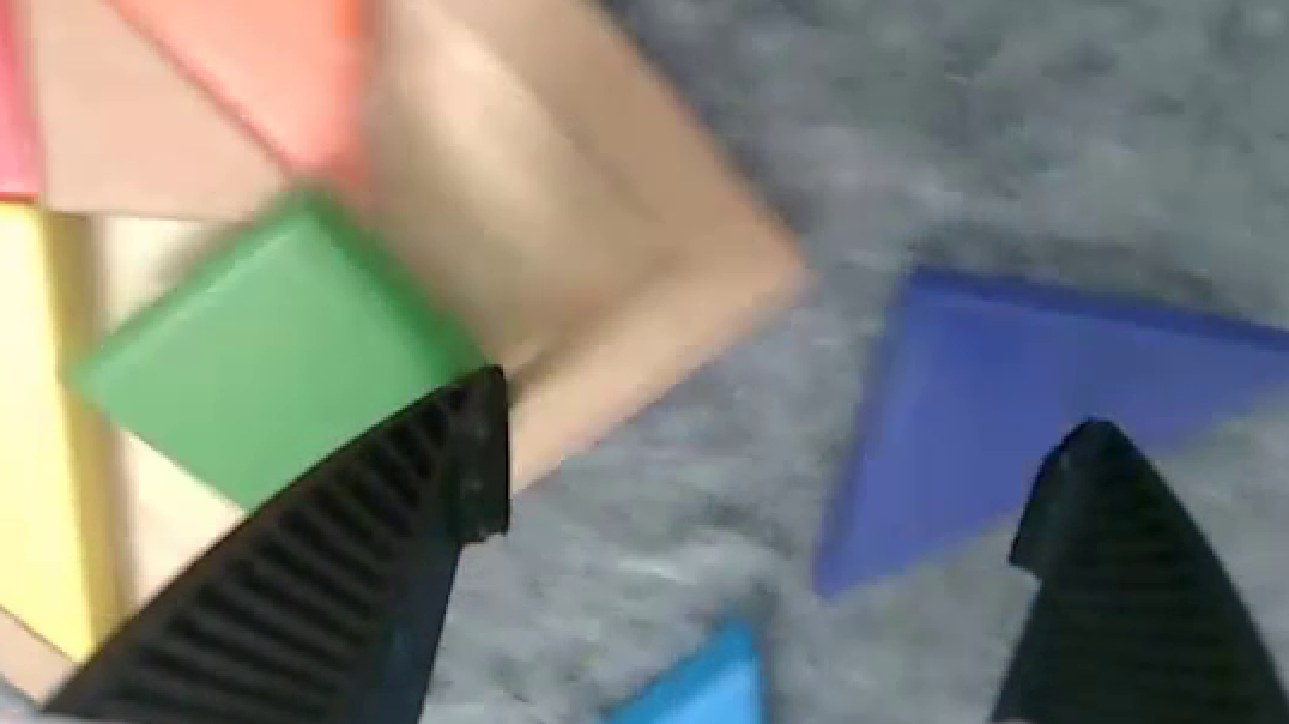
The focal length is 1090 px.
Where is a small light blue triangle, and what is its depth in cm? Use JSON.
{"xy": [696, 722], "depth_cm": 14.9}
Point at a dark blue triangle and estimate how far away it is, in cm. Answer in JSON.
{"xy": [1041, 396], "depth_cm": 12.6}
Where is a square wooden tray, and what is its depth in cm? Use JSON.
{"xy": [621, 216], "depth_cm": 12.4}
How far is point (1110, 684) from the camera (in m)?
0.082
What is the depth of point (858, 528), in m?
0.134
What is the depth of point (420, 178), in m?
0.123
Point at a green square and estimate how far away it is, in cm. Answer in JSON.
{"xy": [276, 353], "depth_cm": 12.1}
